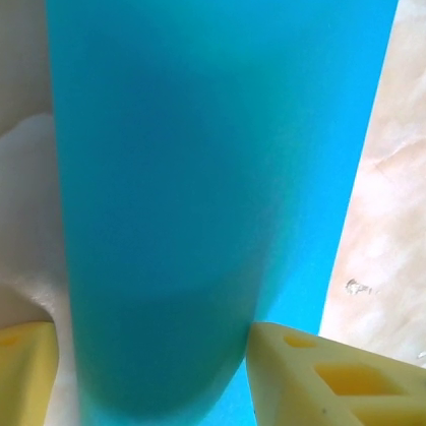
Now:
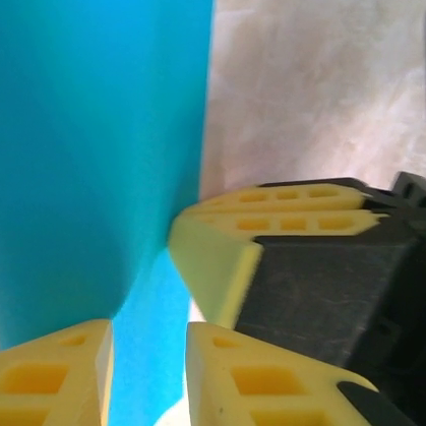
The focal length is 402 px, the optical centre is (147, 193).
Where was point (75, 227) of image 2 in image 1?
[174, 185]
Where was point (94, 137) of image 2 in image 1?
[205, 64]
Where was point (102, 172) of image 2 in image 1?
[213, 114]
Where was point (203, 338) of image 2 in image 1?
moved
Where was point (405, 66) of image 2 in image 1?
out of view
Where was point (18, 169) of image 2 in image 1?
[101, 99]
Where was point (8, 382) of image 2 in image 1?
on the gripper
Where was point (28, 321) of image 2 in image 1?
[109, 297]
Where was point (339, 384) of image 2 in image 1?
on the gripper
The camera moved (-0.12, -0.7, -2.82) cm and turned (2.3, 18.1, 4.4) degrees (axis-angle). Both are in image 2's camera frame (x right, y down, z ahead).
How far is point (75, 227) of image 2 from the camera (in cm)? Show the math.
Same point in image 1: (174, 185)
Lens distortion: small
Corrected for the turn = (174, 185) rotated by (-2.3, -18.1, -4.4) degrees = (45, 204)
Disparity in x = 45 - 75 = -30 px
Pixels from centre = 45 - 147 = -102 px
Depth = (focal length · move right - pixels from centre · move ahead) / disparity = (402 · (-0.12) - (-102) · (-2.82)) / (-30) = (-48.24 - 287.64) / (-30) = -335.88 / (-30) = 11.2 cm
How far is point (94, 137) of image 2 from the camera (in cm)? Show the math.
Same point in image 1: (205, 64)
Lens distortion: small
Corrected for the turn = (205, 64) rotated by (-2.3, -18.1, -4.4) degrees = (68, 82)
Disparity in y = 82 - 137 = -55 px
Pixels from centre = 82 - 193 = -111 px
Depth = (focal length · move down - pixels from centre · move ahead) / disparity = (402 · (-0.7) - (-111) · (-2.82)) / (-55) = (-281.4 - 313.02) / (-55) = -594.42 / (-55) = 10.8 cm
